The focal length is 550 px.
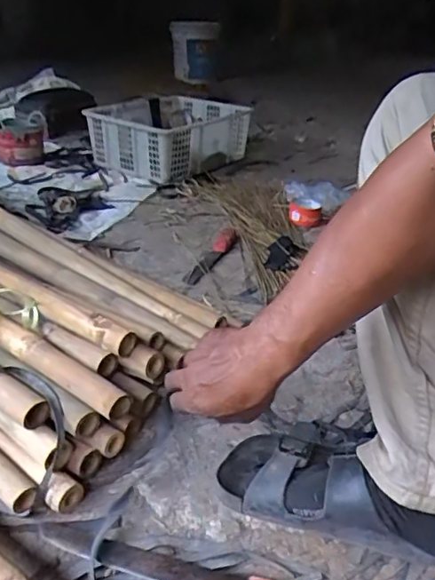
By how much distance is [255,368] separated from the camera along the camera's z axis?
482 millimetres

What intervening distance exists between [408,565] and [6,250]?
750 mm

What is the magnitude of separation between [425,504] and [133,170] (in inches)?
51.12

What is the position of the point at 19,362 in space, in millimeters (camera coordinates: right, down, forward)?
(-238, 88, 673)

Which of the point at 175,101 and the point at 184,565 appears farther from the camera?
the point at 175,101

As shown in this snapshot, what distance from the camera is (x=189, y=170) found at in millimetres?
1682

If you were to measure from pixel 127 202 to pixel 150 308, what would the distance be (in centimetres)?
66.8

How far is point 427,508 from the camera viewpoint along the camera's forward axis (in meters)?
0.519

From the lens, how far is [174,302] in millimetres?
876

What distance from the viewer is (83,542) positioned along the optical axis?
568mm

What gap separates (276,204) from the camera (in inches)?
59.79

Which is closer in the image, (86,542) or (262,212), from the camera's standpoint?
(86,542)

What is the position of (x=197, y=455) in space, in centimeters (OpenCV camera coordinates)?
(-2.5, 20.8, 68.9)

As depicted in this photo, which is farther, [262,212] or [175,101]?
[175,101]

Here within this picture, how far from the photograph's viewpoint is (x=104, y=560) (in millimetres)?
549

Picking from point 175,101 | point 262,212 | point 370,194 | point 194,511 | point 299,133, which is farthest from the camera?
point 299,133

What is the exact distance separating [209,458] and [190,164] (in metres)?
1.150

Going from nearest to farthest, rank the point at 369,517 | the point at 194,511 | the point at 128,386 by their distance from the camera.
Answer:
the point at 369,517
the point at 194,511
the point at 128,386

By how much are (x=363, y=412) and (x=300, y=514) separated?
0.788ft

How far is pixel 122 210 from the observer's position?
1.391 meters

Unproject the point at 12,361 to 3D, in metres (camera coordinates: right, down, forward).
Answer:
(-0.249, 0.088, 0.679)

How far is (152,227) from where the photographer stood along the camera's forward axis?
132.3 centimetres

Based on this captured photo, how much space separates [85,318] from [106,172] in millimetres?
975
